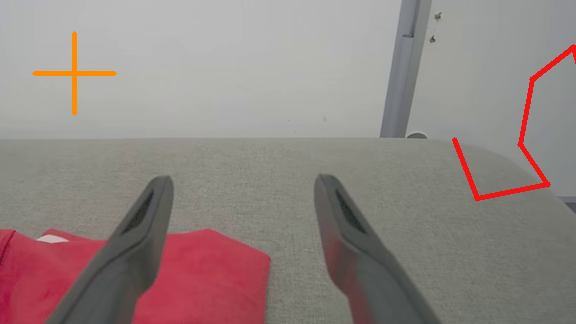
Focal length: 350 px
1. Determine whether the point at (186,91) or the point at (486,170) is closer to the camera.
point at (486,170)
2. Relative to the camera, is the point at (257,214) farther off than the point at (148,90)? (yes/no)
No
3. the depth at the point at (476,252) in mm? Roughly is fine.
303
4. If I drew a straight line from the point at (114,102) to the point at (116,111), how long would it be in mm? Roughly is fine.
17
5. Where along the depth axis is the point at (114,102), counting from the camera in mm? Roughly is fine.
594
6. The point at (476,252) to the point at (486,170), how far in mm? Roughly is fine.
145
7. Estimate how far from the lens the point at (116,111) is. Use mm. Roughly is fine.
604
